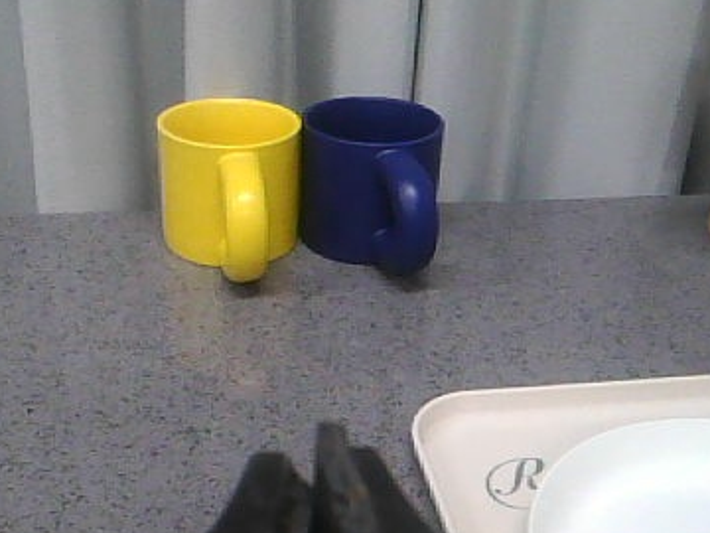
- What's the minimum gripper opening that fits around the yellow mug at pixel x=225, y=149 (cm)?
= 8.3
